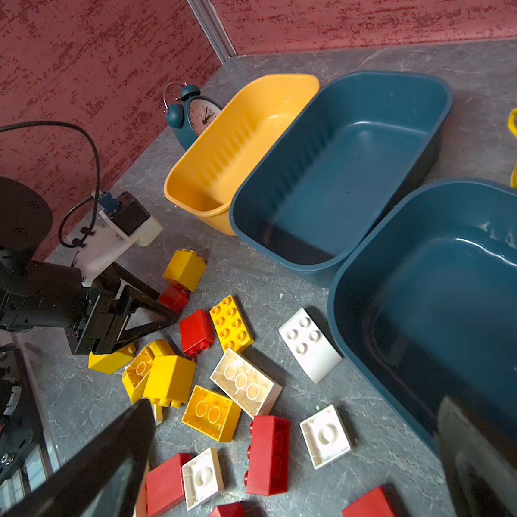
Prompt: left or right for the yellow brick at (x=211, y=413)
Response: Left.

Prompt: Ignoring left-right and up-down, how far ahead of the fingers along the gripper's pointing direction is the yellow brick at (x=211, y=413) in cm?
Response: Around 11.5 centimeters.

